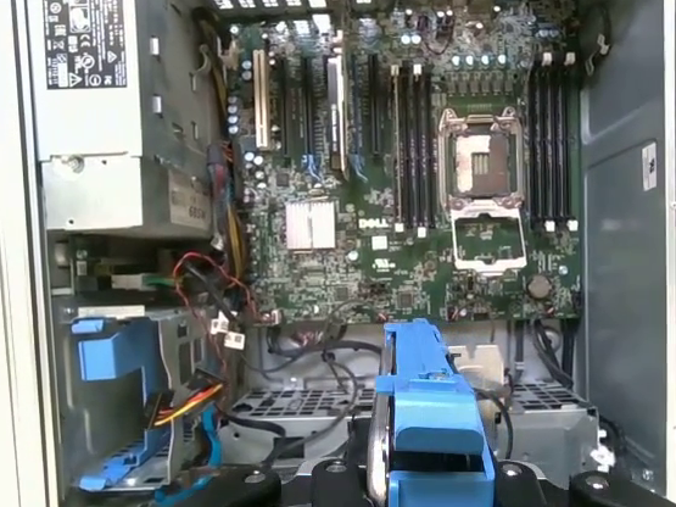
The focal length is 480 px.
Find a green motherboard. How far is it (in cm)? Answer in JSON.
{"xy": [404, 138], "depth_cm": 44.0}
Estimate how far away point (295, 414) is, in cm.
38.8
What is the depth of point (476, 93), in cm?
43.5
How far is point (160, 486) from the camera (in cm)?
31.8
